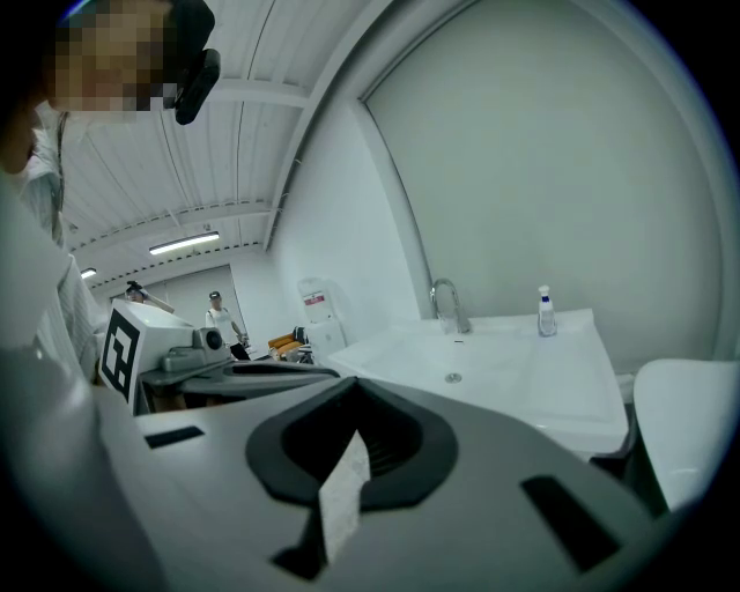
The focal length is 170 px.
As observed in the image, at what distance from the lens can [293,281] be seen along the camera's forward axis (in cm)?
281.1

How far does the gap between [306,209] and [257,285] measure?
2.83 metres

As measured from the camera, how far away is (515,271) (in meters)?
0.65

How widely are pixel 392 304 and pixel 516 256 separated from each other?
735 millimetres

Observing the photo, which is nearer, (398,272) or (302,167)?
(398,272)

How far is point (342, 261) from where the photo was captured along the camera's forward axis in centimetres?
145.8

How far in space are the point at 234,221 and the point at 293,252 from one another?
5.223ft

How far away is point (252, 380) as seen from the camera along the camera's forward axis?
10.6 cm

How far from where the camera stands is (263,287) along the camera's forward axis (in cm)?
383.7

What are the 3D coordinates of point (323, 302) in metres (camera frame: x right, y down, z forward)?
(-0.408, 0.063, 1.724)

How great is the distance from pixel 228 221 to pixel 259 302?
1920 millimetres

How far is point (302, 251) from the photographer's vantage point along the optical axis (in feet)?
7.03

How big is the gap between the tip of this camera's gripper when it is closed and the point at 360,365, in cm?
62.7

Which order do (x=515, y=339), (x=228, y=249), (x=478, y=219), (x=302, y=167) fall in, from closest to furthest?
1. (x=515, y=339)
2. (x=478, y=219)
3. (x=302, y=167)
4. (x=228, y=249)

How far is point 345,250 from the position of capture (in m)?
1.39

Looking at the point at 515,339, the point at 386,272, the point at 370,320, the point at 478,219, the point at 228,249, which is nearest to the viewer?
the point at 515,339

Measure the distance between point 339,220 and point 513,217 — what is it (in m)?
1.18

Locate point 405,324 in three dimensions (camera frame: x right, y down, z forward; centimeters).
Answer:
(24.8, 17.0, 102.1)

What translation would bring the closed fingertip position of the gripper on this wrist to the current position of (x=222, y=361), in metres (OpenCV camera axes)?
(-0.137, 0.014, 0.037)

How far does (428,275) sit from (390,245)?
0.968ft

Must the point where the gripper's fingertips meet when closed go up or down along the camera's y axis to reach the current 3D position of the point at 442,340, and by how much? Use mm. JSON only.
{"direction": "down", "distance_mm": 151}

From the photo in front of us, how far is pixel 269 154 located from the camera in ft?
5.29

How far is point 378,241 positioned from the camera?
1.07 m

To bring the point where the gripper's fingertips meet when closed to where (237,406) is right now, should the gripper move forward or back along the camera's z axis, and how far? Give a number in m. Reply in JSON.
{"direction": "back", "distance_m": 0.044}

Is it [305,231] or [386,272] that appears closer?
[386,272]

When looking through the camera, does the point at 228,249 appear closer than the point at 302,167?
No

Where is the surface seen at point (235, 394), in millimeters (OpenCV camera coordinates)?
(-87, 67, 93)
